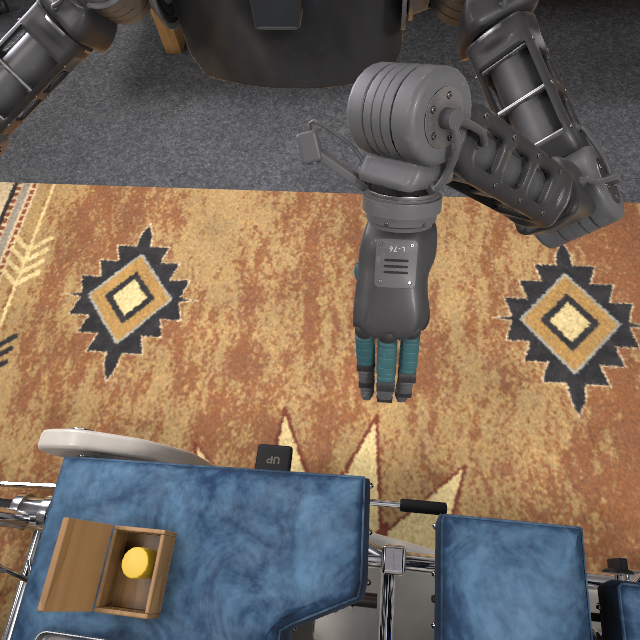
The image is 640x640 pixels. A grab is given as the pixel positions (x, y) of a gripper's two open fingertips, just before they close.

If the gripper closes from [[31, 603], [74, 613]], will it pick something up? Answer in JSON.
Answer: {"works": false, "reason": "off_balance"}

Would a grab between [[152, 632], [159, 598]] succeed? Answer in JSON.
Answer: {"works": false, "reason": "finger_hits_object"}

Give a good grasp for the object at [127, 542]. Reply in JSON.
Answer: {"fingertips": [[134, 630], [141, 597]]}

